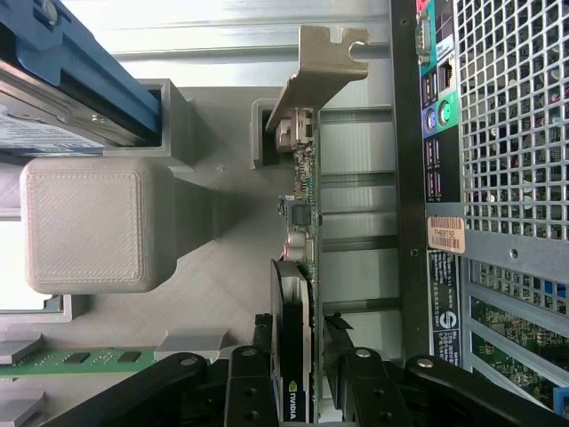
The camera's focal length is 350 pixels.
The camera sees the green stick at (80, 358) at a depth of 0.196 m.
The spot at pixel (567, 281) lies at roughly 0.107 m from the camera.
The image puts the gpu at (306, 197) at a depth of 0.144 m.
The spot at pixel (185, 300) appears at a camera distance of 0.213 m.
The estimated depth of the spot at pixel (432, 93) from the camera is 0.185 m.
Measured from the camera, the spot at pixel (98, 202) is 0.070 m away.
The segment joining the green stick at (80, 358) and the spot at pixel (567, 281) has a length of 0.230 m.
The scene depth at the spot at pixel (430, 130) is 0.190 m.
